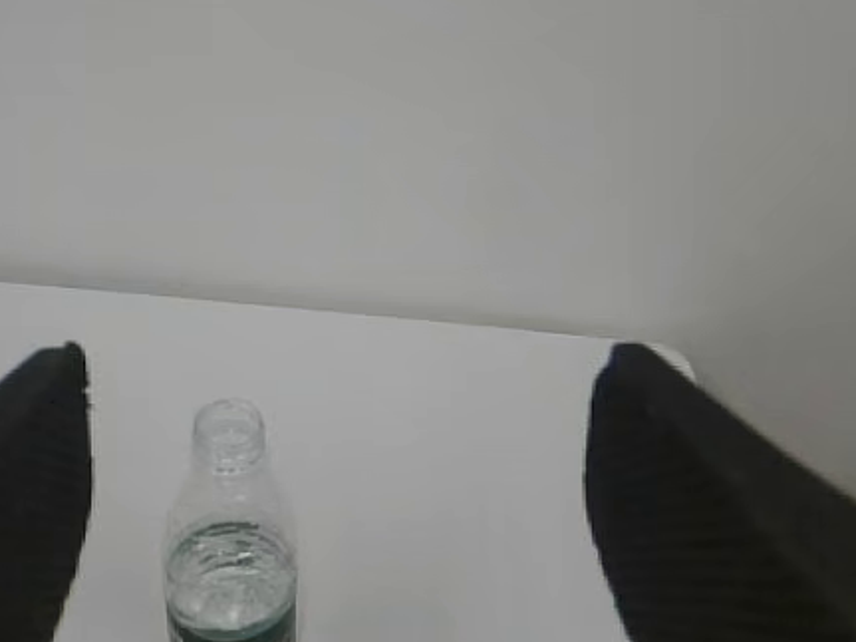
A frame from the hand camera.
Locate the bottle and estimate the distance from the camera (cm). -> [231, 563], 36.9cm
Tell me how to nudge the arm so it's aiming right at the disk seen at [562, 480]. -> No disk in this image
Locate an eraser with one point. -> Eraser not visible
